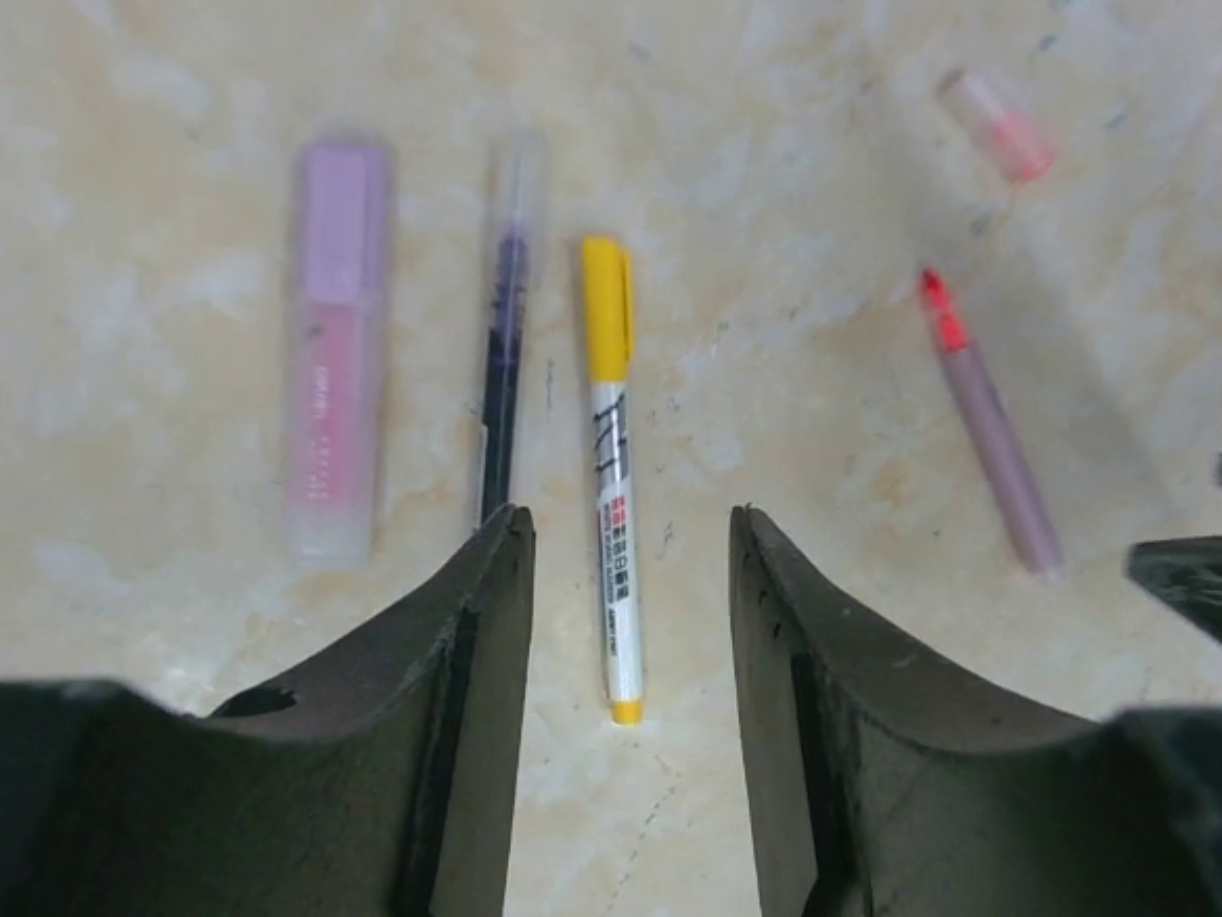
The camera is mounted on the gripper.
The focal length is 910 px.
A guess about which side of the blurred lilac tube the pinkish-red pen at (992, 436) is on turned out incorrect. Which side was guessed, left or right?

Left

If x increases rightward in the image, is the image x of the pinkish-red pen at (992, 436) minus the image x of the blurred lilac tube positive or negative?

Positive

If my eyes are on the white pen at (618, 541) and I'm where the camera is, should I glance right or left to spot the pink cap at (1001, 126)?

Right

Of the two ends of the x-interval covering the black pen at (503, 384) and the pink cap at (1001, 126), which, left or right, is set by the black pen at (503, 384)?

Left

If y counts upward from the bottom of the image, does min(y of the white pen at (618, 541), y of the pink cap at (1001, 126)) equal the y of the white pen at (618, 541)?

Yes

